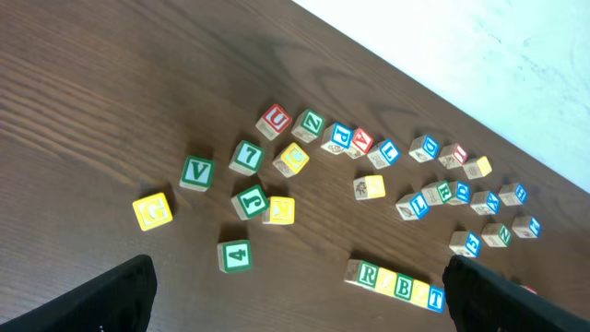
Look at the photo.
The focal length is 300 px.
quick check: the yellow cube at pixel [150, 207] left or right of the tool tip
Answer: left
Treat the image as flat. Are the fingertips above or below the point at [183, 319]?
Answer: above
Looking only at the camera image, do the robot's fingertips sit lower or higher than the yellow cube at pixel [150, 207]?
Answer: lower
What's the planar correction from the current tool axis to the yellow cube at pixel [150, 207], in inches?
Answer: left by 5.7 inches, down by 3.7 inches
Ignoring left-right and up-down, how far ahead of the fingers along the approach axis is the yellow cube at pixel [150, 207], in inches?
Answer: 7.0 inches
